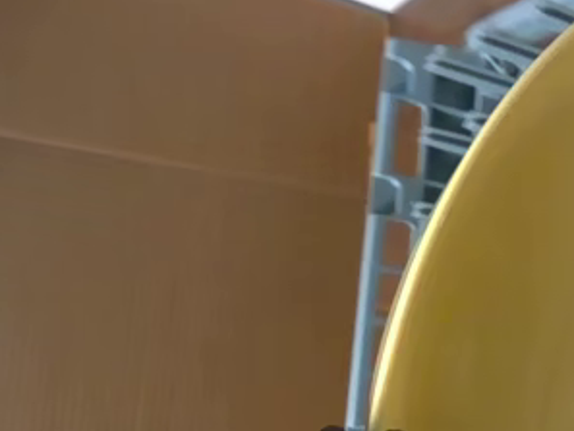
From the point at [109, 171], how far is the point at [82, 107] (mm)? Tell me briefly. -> About 61 mm, straight-line.
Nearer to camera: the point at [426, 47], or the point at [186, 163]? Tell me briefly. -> The point at [426, 47], it seems.
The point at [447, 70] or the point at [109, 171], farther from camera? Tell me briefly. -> It's the point at [109, 171].
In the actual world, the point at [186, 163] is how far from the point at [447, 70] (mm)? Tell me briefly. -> roughly 268 mm
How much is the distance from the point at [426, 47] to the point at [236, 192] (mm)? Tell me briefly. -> My estimate is 245 mm.
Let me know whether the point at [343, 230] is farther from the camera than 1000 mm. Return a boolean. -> false
